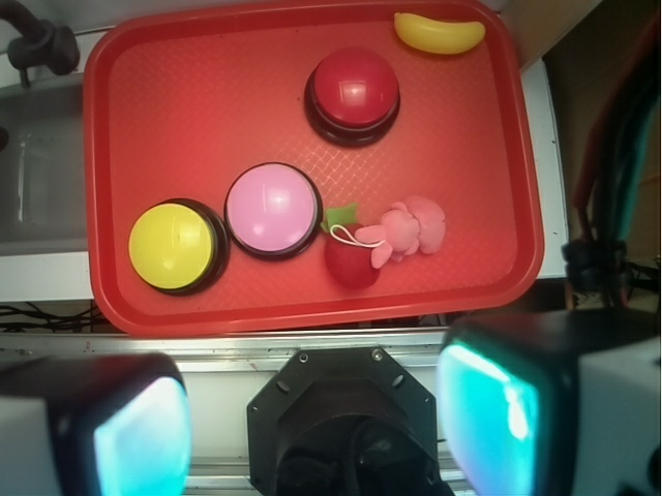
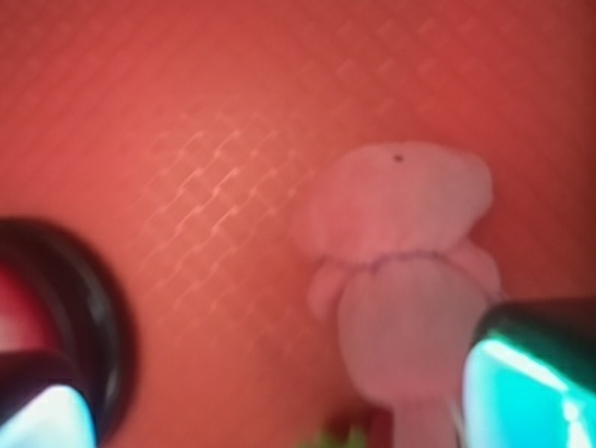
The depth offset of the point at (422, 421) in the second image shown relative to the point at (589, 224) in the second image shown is -32 millimeters.
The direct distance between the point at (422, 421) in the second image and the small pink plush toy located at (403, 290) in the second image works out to 27 millimeters.
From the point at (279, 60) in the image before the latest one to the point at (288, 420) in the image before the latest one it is 317 millimeters.
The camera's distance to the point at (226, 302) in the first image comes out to 304 millimeters.
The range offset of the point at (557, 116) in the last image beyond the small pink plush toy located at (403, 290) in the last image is 28 millimeters.
